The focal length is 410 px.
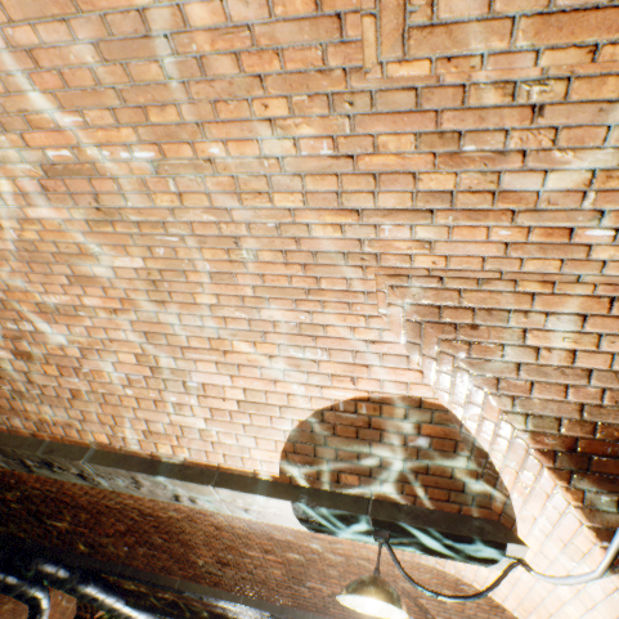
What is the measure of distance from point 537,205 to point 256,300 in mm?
1434

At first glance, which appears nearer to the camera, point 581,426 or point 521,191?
point 521,191

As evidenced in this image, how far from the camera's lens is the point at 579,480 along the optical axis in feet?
6.47

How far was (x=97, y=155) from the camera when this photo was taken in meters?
1.99

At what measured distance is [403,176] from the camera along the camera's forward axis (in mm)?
1651

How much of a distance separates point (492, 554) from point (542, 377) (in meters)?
1.61

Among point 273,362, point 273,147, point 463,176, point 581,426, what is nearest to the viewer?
point 463,176

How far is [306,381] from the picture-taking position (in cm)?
256

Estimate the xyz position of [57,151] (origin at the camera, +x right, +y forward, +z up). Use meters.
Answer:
(-1.17, 2.04, 0.73)

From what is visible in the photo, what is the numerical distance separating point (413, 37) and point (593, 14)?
1.61 feet

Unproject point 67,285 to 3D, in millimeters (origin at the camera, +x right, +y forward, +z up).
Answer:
(-1515, 2694, 144)

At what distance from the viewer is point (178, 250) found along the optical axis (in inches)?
88.6

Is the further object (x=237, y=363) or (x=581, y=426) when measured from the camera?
(x=237, y=363)

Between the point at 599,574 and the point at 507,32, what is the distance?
2.43 metres

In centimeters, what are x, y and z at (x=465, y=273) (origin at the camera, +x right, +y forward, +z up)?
(71, 186, 16)

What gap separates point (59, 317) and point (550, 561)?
3573 mm

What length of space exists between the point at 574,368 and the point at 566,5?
1441mm

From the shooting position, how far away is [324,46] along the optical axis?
1.43 meters

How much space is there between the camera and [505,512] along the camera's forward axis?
2552 millimetres

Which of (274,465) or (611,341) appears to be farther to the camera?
(274,465)

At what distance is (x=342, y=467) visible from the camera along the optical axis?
287 centimetres

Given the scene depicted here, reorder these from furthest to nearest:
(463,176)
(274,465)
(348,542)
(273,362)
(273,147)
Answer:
(348,542), (274,465), (273,362), (273,147), (463,176)

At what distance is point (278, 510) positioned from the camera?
3.20m
